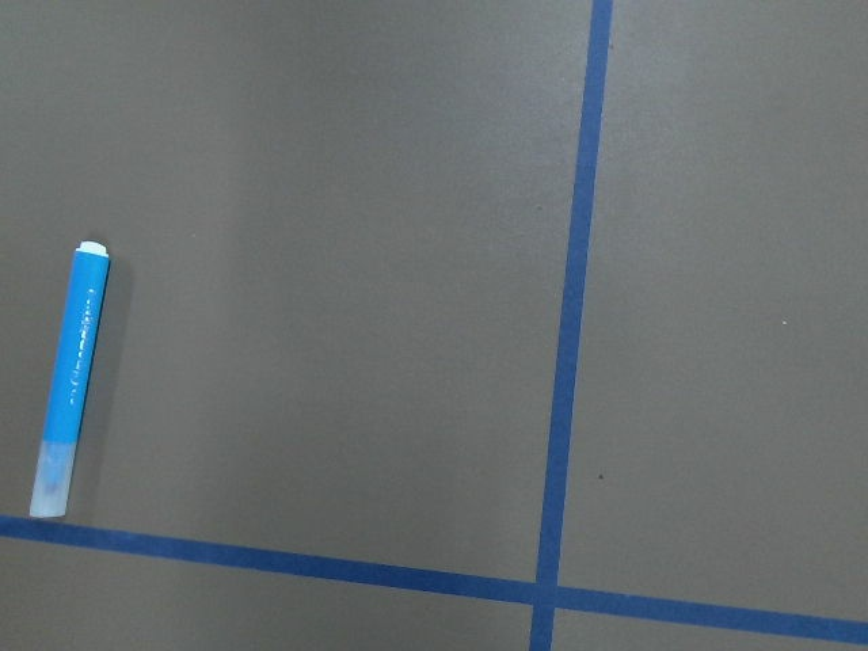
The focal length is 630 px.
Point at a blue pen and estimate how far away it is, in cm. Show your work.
Location: (88, 274)
Edge pixels: (46, 516), (94, 242)
Size in the image = √((94 - 46)² + (516 - 242)²) = 278 px
True size ≈ 13.7 cm
Distance = focal length × true size / size in the image = 630 × 13.7 / 278 = 31.0 cm
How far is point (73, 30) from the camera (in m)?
0.339
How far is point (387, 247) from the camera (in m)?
0.318
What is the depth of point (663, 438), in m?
0.302
